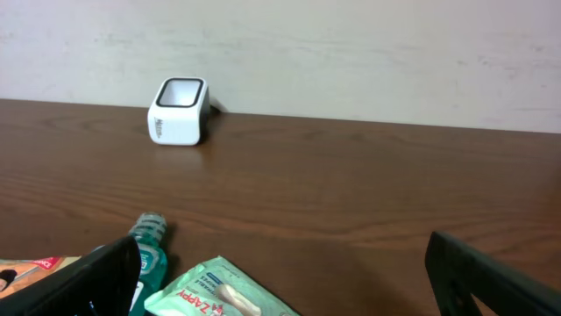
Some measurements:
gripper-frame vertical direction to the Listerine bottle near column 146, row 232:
down
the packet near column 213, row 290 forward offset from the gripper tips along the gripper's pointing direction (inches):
3.5
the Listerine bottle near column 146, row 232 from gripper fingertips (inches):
9.0
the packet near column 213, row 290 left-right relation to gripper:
left
